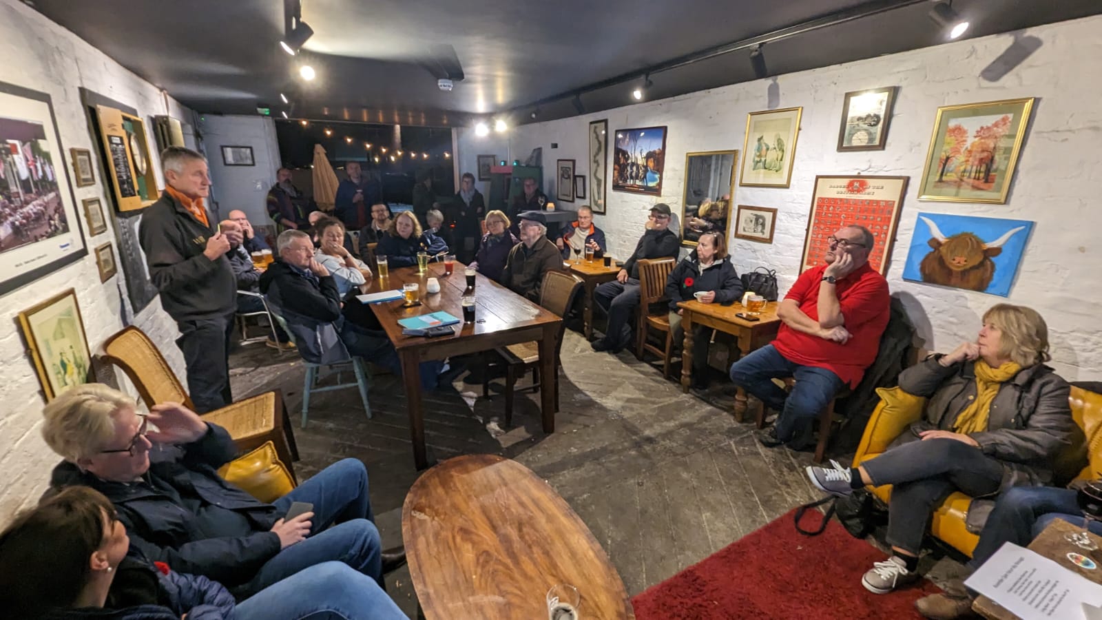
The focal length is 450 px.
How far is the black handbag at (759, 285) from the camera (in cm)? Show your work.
Edges: (741, 283), (777, 283)
True size ≈ 30.4 cm
Size in pixels = 777 − 741 = 36 px
Depth = focal length × true size ÷ size in pixels = 450 × 30.4 ÷ 36 = 380.0 cm
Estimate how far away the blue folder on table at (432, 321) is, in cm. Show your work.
Edges: (400, 325), (455, 316)
True size ≈ 33.0 cm
Size in pixels = √((455 − 400)² + (325 − 316)²) = 56 px
Depth = focal length × true size ÷ size in pixels = 450 × 33.0 ÷ 56 = 265.2 cm
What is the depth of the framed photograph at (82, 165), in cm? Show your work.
Edges: (79, 147), (86, 186)
True size ≈ 21.3 cm
Size in pixels = √((86 − 79)² + (186 − 147)²) = 40 px
Depth = focal length × true size ÷ size in pixels = 450 × 21.3 ÷ 40 = 239.6 cm
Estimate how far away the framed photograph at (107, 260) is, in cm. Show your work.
Edges: (101, 244), (109, 279)
True size ≈ 19.8 cm
Size in pixels = √((109 − 101)² + (279 − 244)²) = 36 px
Depth = focal length × true size ÷ size in pixels = 450 × 19.8 ÷ 36 = 247.5 cm
